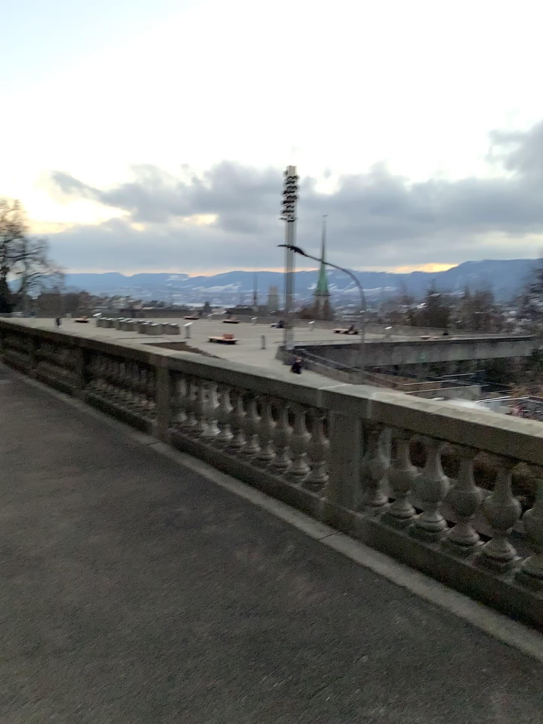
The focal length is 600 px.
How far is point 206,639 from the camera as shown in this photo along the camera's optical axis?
3.06 metres

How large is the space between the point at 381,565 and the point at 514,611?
902 mm

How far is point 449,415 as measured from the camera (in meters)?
3.64

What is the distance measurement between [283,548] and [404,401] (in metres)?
1.34

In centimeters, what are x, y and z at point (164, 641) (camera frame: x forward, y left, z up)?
(301, 53, -144)

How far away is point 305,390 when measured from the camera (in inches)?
188

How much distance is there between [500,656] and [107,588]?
2.17m

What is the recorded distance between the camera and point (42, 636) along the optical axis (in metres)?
2.99

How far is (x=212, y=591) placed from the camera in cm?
357

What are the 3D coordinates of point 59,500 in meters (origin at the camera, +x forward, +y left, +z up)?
(4.89, 1.71, -1.19)

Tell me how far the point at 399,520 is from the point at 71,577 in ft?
7.04

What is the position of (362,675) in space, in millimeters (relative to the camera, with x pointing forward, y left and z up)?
(2818, -429, -1505)

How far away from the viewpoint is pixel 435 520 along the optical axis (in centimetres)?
378

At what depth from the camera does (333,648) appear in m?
3.04

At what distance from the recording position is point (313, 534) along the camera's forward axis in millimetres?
4492

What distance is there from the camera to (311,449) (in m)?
4.85
